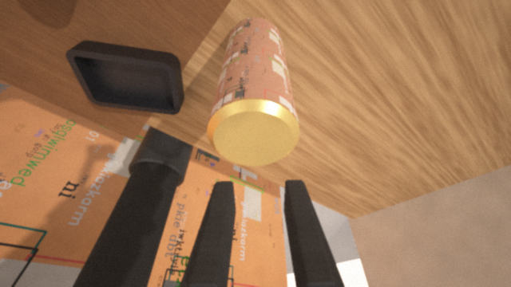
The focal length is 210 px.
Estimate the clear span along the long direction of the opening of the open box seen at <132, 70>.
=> ~8.7 cm
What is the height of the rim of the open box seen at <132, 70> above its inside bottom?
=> ~1.6 cm
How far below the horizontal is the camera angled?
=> ~43 degrees
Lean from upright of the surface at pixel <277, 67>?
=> ~0 degrees
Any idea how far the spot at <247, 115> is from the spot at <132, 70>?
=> ~18.7 cm
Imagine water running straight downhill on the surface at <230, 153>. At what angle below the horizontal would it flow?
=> ~0 degrees
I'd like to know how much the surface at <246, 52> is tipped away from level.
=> ~90 degrees
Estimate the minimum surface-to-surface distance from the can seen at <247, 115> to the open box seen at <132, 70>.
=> ~5.6 cm
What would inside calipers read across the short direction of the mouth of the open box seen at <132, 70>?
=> ~5.3 cm
